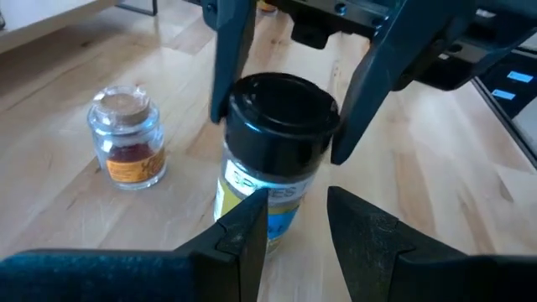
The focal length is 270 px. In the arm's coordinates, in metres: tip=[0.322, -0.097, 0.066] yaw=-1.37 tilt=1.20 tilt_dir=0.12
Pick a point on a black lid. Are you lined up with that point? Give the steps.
Black lid: at (282, 120)
Spot straight below the gripper: (295, 200)
Error right in the image ≈ -0.012 m
Error up in the image ≈ 0.011 m
Image right, in the arm's axes = (cos(yaw), sin(yaw)) = (cos(-1.37), sin(-1.37)) = (0.199, -0.980)
Image up, in the arm's axes = (-sin(yaw), cos(yaw)) = (0.980, 0.199)
Move = error right × image right + error up × image up = -0.012 × (0.199, -0.980) + 0.011 × (0.980, 0.199) = (0.008, 0.014) m
Target = tip + move = (0.322, -0.097) + (0.008, 0.014) = (0.330, -0.083) m
Length of the move = √(0.008² + 0.014²) = 0.016 m
Lined up (within 0.02 m)? 0.016 < 0.02, so yes
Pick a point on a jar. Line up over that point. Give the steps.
Jar: at (126, 126)
Spot straight below the gripper: (295, 200)
Error right in the image ≈ -0.089 m
Error up in the image ≈ 0.054 m
Image right, in the arm's axes = (cos(yaw), sin(yaw)) = (cos(-1.37), sin(-1.37)) = (0.199, -0.980)
Image up, in the arm's axes = (-sin(yaw), cos(yaw)) = (0.980, 0.199)
Move = error right × image right + error up × image up = -0.089 × (0.199, -0.980) + 0.054 × (0.980, 0.199) = (0.035, 0.098) m
Target = tip + move = (0.322, -0.097) + (0.035, 0.098) = (0.357, 0.001) m
Length of the move = √(0.035² + 0.098²) = 0.104 m
Lined up to begin with (within 0.02 m)? 0.104 ≥ 0.02, so no
